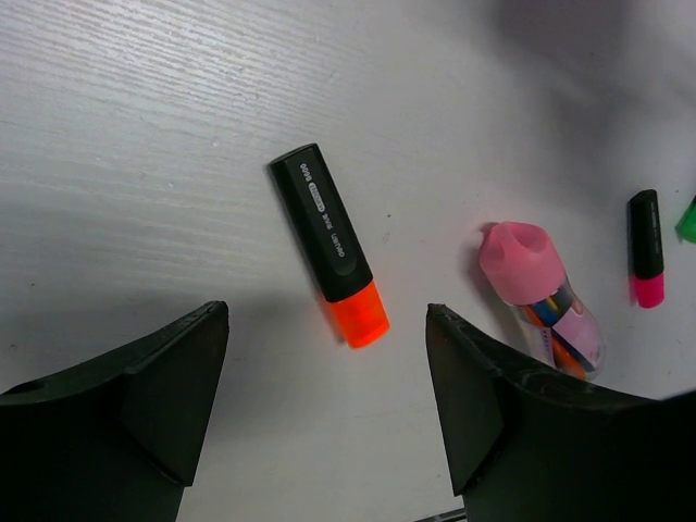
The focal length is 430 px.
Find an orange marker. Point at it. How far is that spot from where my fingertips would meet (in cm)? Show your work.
Where the fingertips would meet: pixel (324, 313), depth ≈ 14.9 cm
Orange marker: pixel (326, 239), depth ≈ 19.8 cm
Ahead = object depth − fingertip depth = 19.8 − 14.9 = 4.9 cm
Right of the fingertips ≈ -0.1 cm
Down from the fingertips ≈ -2.8 cm
Straight-line distance = √(ahead² + right² + down²) = √(4.9² + (-0.1)² + (-2.8)²) = 5.6 cm
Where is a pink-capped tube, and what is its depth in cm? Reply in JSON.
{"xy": [538, 289], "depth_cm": 24.5}
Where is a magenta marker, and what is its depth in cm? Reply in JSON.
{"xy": [646, 248], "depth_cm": 34.7}
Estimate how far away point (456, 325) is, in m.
0.117
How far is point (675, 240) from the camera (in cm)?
39.2
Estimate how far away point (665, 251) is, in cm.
38.7
